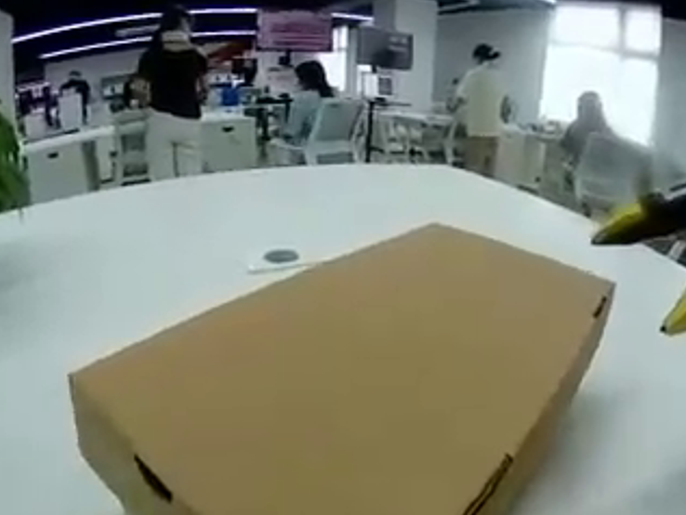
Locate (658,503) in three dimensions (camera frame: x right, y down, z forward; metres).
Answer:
(0.203, 0.141, 0.205)

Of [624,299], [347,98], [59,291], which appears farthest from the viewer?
[347,98]

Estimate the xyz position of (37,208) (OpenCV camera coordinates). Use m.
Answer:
(-0.644, -0.137, 0.819)

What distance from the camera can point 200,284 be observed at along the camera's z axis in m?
0.46

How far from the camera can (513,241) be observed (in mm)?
658

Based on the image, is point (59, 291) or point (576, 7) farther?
point (576, 7)

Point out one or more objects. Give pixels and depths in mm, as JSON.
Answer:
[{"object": "small dark disc", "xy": [280, 256], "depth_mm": 538}, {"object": "closed brown cardboard shoe box", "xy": [353, 416], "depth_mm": 147}]

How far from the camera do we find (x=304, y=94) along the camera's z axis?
2.71 m

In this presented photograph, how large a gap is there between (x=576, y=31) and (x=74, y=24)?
20.288ft

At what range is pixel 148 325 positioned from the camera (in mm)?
384

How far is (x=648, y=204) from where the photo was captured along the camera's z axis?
0.27m

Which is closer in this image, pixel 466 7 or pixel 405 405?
pixel 405 405

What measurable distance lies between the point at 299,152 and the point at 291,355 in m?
2.70

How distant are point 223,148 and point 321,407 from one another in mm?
2993

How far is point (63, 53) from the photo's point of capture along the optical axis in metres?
5.22

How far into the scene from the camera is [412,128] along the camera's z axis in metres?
3.83

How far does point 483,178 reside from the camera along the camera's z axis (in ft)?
3.74

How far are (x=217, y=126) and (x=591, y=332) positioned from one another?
9.665 ft
